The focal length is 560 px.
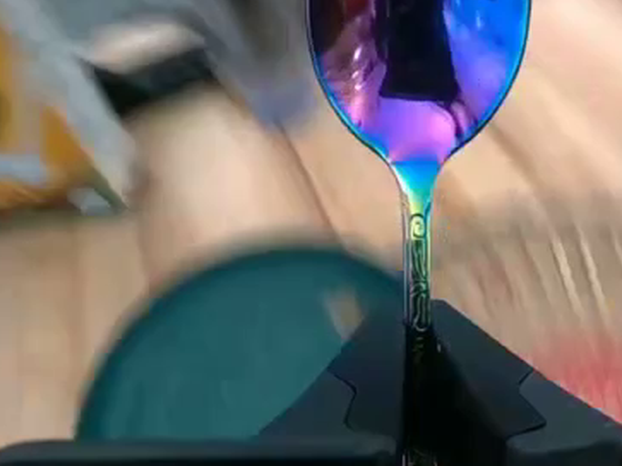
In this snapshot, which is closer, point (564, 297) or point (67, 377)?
point (564, 297)

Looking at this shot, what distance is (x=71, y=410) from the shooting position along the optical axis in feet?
1.17

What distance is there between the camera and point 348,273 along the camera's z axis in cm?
33.5

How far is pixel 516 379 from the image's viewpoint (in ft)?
0.23

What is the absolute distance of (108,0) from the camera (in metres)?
0.76

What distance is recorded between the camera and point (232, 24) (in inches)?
16.65

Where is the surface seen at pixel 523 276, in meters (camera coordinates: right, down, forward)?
(0.127, 0.026, 0.320)

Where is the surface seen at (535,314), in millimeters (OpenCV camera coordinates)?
(127, 46, 303)

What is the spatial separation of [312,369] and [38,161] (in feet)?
0.84

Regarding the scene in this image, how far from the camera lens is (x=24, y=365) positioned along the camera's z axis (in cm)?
38.8

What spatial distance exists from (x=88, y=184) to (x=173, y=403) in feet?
0.64

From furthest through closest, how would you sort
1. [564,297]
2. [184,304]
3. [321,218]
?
[321,218] → [184,304] → [564,297]

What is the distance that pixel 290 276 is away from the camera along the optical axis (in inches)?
13.80

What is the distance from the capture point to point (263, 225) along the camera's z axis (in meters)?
0.41

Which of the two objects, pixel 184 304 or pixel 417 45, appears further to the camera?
pixel 184 304

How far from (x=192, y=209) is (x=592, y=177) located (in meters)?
0.29

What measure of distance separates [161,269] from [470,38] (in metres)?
0.34

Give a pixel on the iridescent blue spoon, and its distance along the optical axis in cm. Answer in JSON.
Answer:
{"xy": [418, 33], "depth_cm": 9.7}
